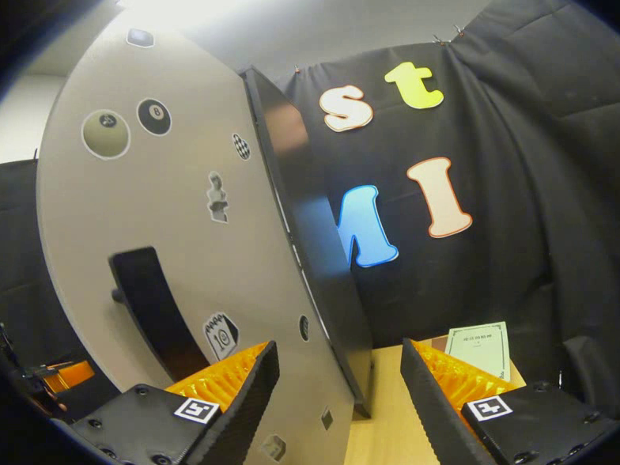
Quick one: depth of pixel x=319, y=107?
Maybe 87.4cm.

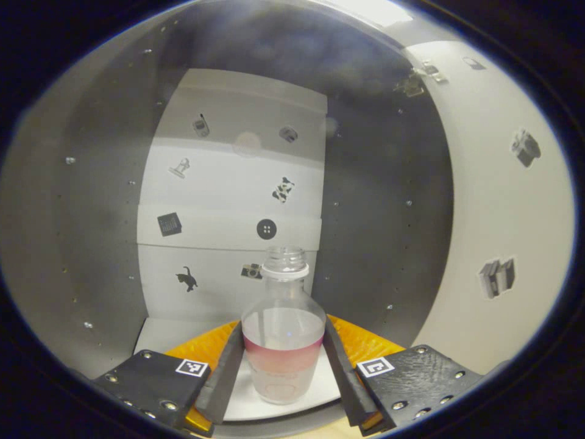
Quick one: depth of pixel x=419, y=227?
Maybe 20.6cm.

